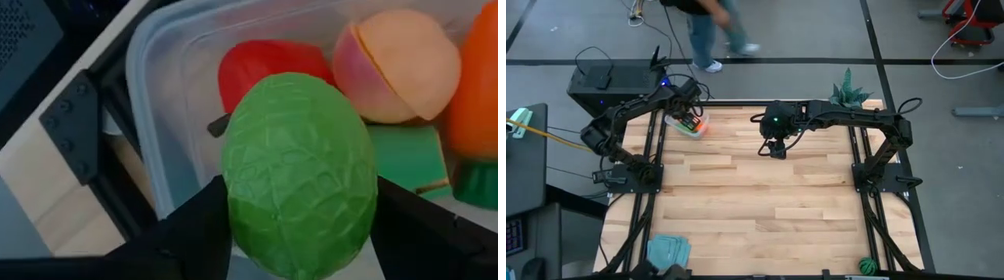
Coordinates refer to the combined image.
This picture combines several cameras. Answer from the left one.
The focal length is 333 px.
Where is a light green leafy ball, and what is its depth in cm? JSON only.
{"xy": [298, 170], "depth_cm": 7.9}
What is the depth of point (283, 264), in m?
0.079
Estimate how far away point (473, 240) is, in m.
0.063
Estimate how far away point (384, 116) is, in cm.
14.7
